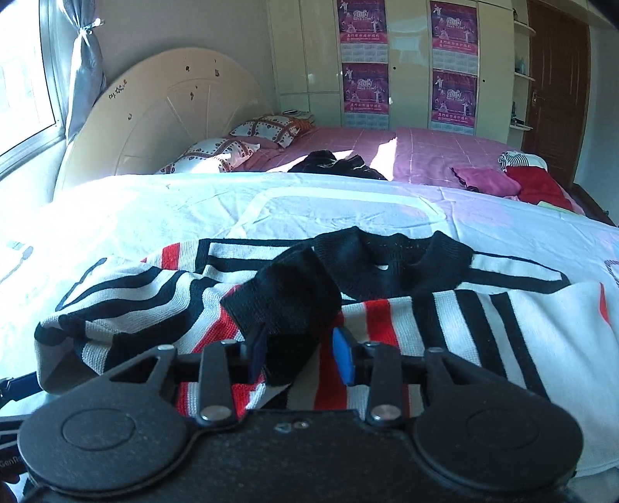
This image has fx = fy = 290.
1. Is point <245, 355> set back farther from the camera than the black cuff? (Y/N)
N
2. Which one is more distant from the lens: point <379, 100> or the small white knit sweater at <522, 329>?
point <379, 100>
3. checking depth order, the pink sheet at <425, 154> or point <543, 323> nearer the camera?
point <543, 323>
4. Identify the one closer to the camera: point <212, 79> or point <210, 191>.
point <210, 191>
